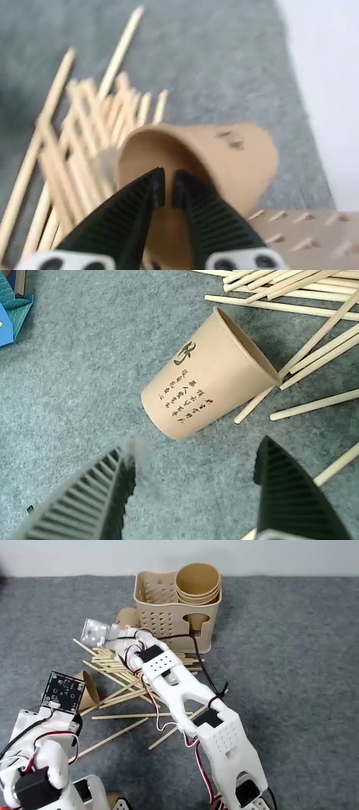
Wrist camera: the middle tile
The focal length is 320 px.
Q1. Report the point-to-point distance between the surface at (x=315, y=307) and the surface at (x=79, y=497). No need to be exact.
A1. 9 inches.

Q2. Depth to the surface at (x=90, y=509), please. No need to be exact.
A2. 4 inches.

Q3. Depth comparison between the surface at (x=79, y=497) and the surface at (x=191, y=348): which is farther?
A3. The surface at (x=191, y=348).

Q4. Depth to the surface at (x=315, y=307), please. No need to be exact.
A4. 10 inches.

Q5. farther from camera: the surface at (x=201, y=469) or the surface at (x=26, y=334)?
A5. The surface at (x=26, y=334).

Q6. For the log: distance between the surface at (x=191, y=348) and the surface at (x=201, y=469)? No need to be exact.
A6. 4 inches.

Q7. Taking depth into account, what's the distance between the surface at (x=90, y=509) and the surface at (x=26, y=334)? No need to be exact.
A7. 16 inches.

